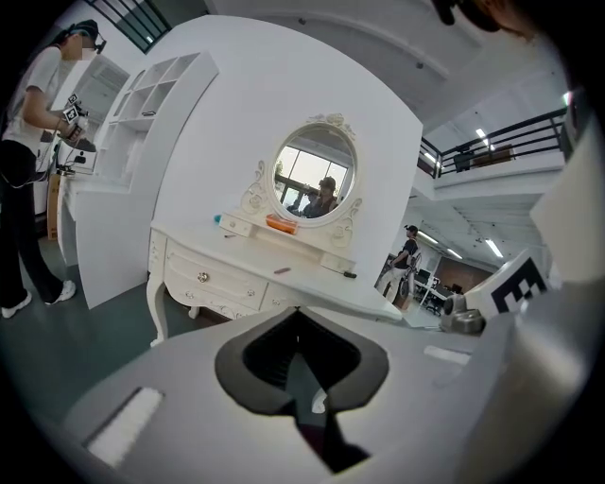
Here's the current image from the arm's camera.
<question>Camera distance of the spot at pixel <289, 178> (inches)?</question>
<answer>30.5</answer>
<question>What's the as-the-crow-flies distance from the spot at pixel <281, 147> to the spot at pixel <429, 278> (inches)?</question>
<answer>255.9</answer>
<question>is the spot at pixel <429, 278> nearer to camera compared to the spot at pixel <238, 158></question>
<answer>nope</answer>
